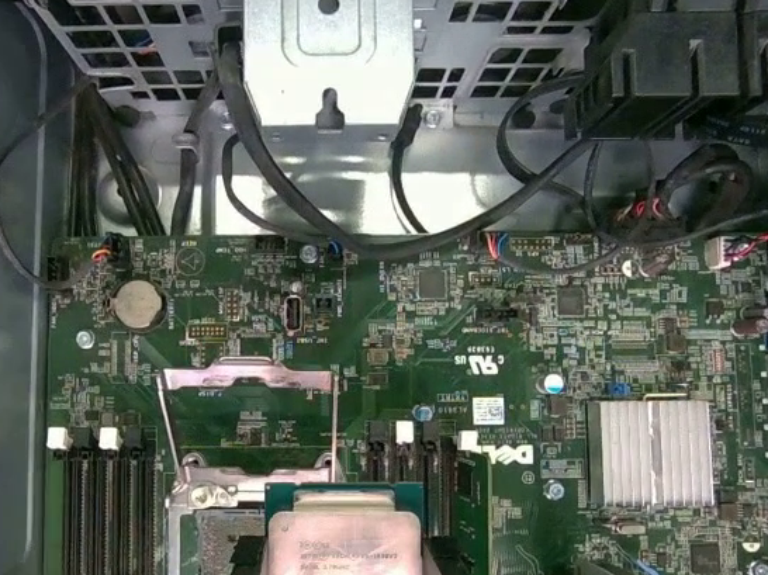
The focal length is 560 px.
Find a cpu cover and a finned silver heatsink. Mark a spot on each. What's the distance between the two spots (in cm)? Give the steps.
Cpu cover: at (245, 377), depth ≈ 22.7 cm
Finned silver heatsink: at (651, 454), depth ≈ 21.7 cm
Gap across the image ≈ 16.3 cm
Depth gap = 22.7 − 21.7 = 1.0 cm
Distance = √(gap across the image² + depth gap²) = √(16.3² + 1.0²) = 16.3 cm
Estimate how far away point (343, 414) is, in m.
0.23
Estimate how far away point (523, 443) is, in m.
0.23
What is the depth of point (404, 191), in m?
0.24
